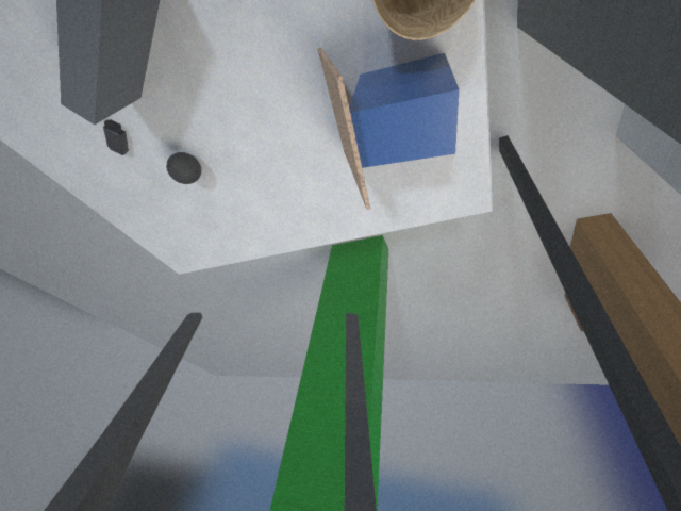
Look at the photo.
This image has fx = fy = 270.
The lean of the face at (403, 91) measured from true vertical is 0°.
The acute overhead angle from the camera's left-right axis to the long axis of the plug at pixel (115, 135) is 63°.
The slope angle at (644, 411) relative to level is 90°.
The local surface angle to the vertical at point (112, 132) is 84°.
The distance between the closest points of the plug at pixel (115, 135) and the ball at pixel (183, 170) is 7.5 cm.
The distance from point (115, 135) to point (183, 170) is 11.9 cm.
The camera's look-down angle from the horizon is 40°.
